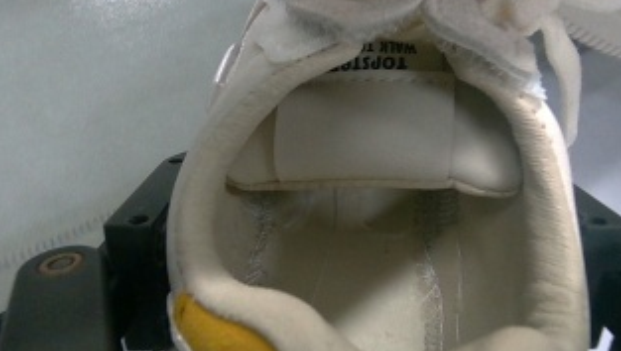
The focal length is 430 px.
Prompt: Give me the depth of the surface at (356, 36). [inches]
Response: 2.7

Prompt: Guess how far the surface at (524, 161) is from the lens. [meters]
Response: 0.072

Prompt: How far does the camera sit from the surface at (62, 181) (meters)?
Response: 0.149

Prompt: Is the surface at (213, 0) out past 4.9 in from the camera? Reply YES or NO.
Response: YES

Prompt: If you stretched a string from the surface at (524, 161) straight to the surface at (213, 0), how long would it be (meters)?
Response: 0.167

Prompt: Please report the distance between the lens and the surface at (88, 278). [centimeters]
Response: 6.7

